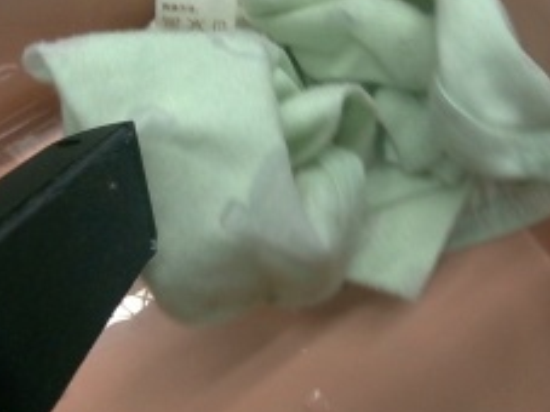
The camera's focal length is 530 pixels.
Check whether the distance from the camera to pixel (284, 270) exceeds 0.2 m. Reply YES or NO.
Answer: NO.
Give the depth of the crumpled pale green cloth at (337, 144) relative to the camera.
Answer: Around 0.131 m.
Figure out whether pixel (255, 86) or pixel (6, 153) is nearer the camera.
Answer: Pixel (255, 86).
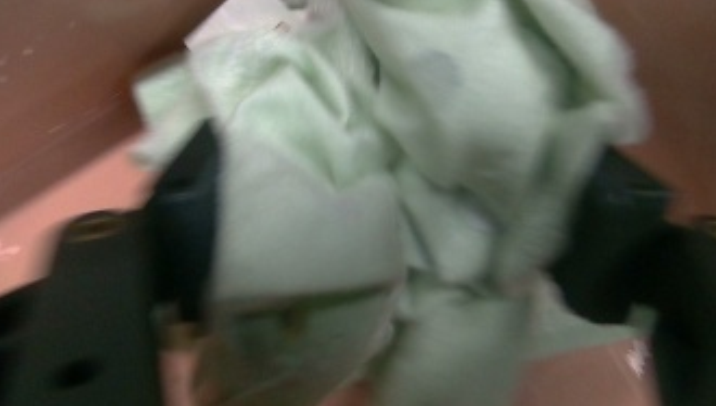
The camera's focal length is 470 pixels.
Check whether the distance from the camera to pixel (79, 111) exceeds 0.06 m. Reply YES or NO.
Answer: YES.
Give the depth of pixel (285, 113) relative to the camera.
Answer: Around 0.092 m.
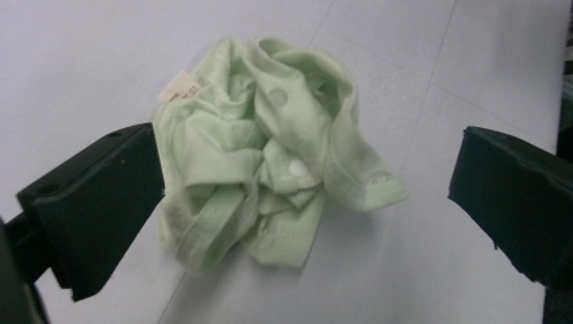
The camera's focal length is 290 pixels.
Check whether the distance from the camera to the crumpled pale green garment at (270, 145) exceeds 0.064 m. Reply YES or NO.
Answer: YES.
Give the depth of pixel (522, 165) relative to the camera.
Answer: Around 0.067 m.
